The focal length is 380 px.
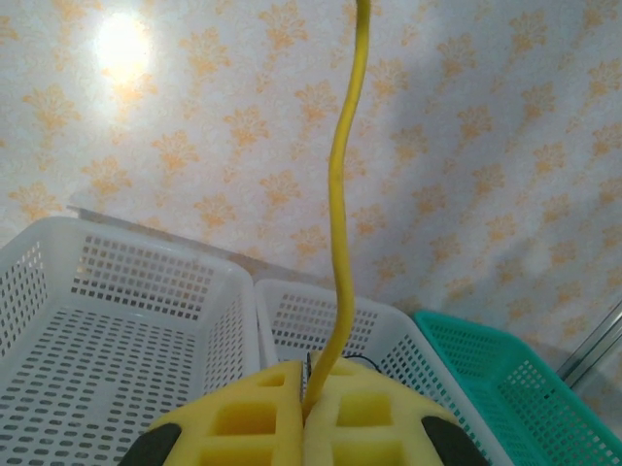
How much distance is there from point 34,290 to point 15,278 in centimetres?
4.7

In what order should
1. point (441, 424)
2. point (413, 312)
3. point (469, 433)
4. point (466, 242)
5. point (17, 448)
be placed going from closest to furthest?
point (441, 424), point (17, 448), point (469, 433), point (466, 242), point (413, 312)

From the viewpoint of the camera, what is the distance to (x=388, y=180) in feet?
1.784

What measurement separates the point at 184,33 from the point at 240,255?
29.4 cm

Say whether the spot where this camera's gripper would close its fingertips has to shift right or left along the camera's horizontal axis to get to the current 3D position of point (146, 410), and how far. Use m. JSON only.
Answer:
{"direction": "left", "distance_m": 0.168}

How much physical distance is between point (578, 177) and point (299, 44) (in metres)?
0.473

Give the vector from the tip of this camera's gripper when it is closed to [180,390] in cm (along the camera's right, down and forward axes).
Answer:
(-14.5, 14.5, 34.1)

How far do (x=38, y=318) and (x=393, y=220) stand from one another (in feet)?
1.553

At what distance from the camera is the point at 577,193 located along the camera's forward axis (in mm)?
603

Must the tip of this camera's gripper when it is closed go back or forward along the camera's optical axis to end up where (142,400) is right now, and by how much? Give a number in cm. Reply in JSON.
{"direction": "forward", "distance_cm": 31.1}

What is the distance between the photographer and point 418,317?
24.39 inches

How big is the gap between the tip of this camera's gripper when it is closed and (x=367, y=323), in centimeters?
52.8

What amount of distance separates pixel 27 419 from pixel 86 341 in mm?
107

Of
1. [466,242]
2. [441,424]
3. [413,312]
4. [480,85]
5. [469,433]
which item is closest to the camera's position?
[441,424]

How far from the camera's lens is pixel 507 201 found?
1.936 feet

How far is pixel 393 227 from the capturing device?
1.903ft

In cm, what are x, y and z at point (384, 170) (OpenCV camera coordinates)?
(10.9, -8.9, 53.6)

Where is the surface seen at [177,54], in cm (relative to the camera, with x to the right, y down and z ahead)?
(-14.7, -20.5, 43.4)

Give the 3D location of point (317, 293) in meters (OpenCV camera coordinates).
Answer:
(0.016, 0.088, 0.562)

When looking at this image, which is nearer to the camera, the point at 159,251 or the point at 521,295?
the point at 159,251

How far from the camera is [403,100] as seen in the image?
496 mm

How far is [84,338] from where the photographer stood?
44.2 cm

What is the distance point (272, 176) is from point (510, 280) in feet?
1.498

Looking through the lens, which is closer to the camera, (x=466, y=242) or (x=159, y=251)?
(x=159, y=251)

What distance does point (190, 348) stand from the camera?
0.498m

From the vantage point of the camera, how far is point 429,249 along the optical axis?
608 mm

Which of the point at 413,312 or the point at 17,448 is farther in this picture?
the point at 413,312
